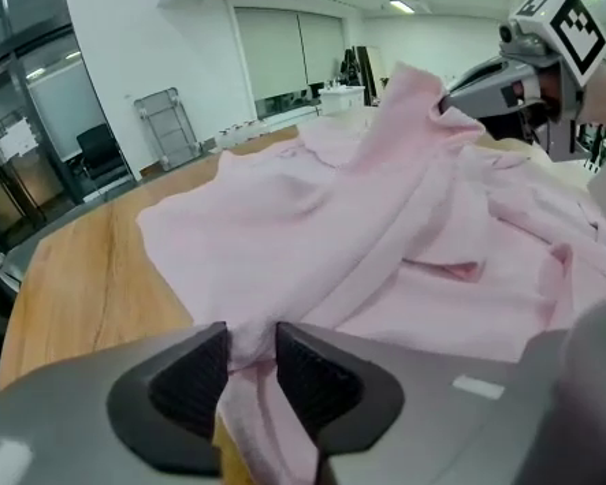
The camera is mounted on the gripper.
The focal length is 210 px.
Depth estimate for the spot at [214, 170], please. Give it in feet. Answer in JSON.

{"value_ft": 1}

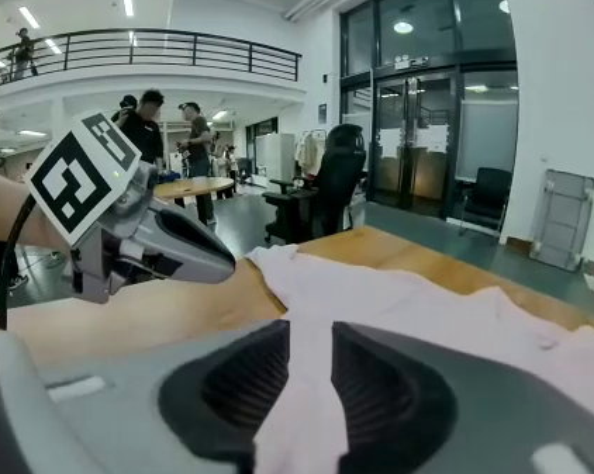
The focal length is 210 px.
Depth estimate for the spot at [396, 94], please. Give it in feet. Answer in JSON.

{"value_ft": 10}

